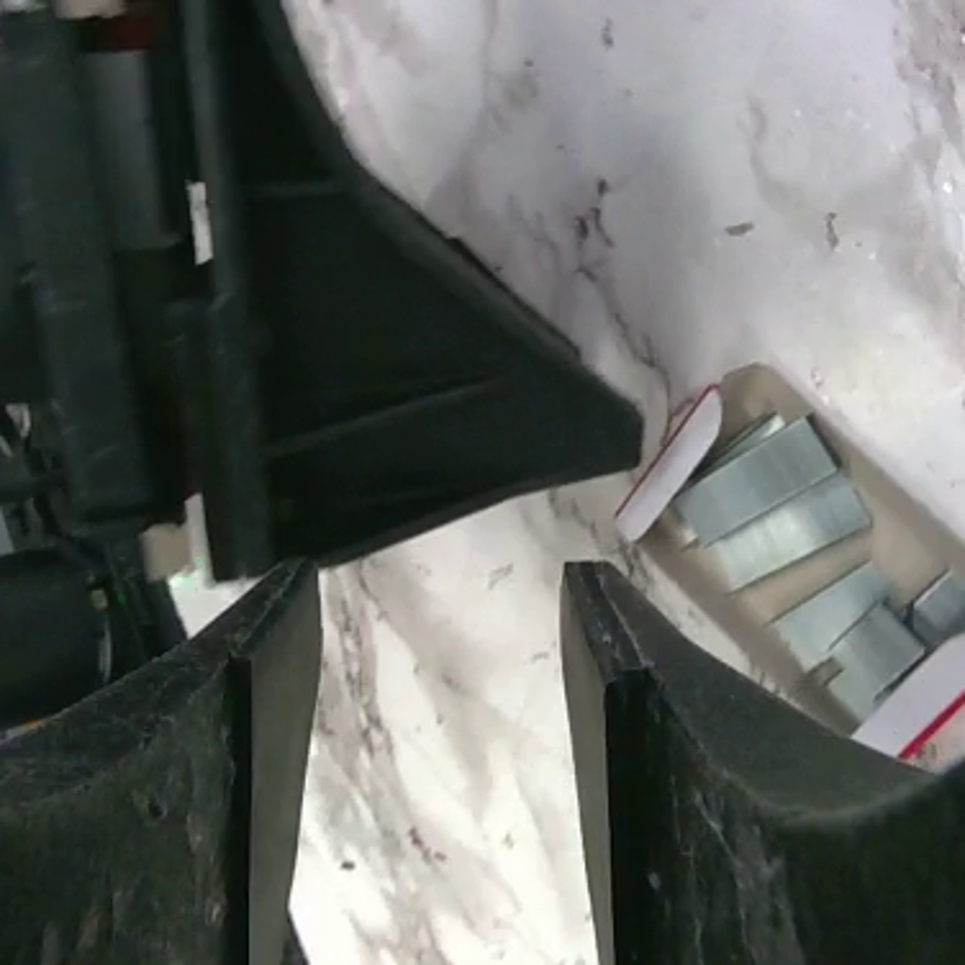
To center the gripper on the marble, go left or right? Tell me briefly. The marble lies to the gripper's right.
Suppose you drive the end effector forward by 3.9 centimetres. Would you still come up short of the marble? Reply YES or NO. YES
